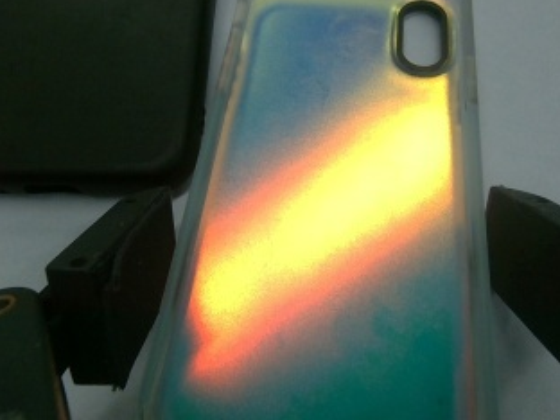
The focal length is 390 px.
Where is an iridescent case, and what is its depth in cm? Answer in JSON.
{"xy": [325, 323], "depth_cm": 8.3}
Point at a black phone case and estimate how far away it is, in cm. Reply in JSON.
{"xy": [67, 112], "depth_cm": 11.0}
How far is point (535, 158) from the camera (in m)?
0.112
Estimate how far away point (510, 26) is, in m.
0.133
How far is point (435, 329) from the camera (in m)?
0.081
